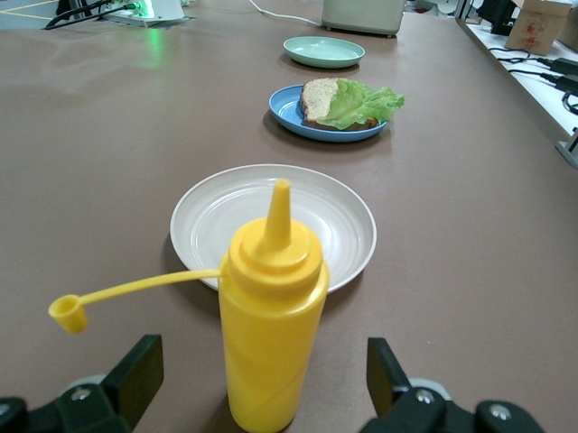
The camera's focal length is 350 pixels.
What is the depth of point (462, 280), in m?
0.332
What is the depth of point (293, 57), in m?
0.804
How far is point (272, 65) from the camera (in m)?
0.786
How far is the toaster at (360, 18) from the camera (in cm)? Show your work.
Actual size ≈ 24.6 cm
Endpoints: (321, 18), (402, 18)
Size in pixels = 402 − 321 = 81 px
Distance from the camera = focal length × actual size ÷ size in pixels = 350 × 24.6 ÷ 81 = 106.3 cm
